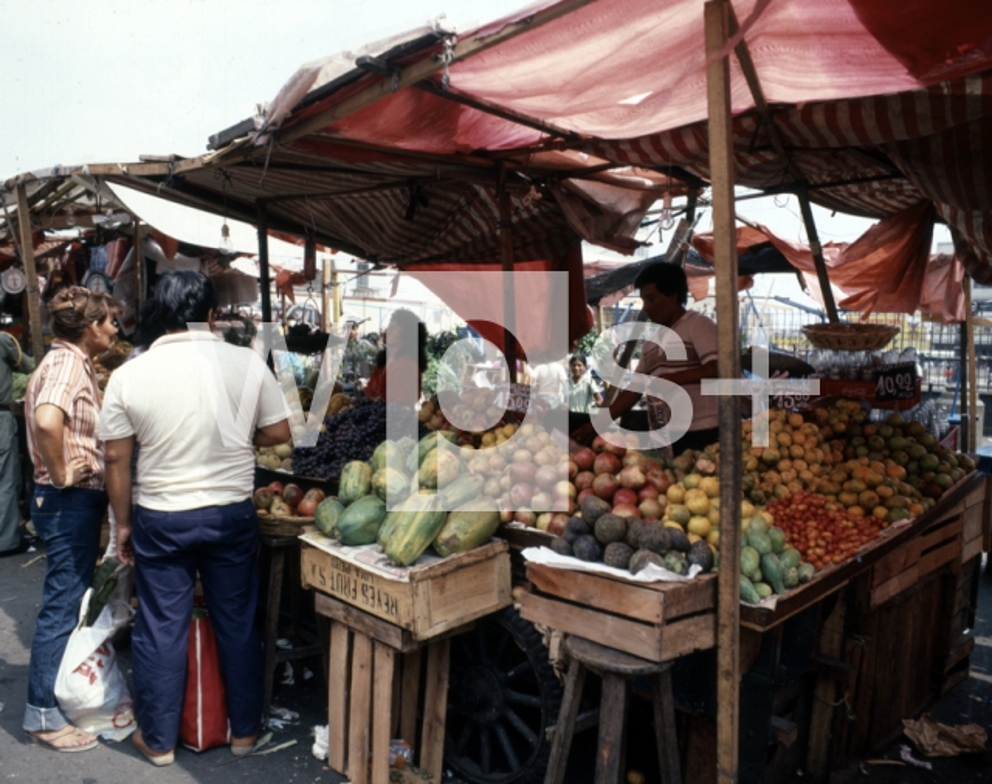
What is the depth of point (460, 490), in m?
3.223
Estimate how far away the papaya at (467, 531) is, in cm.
308.6
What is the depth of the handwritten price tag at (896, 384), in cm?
514.8
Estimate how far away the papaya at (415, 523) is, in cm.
301.6
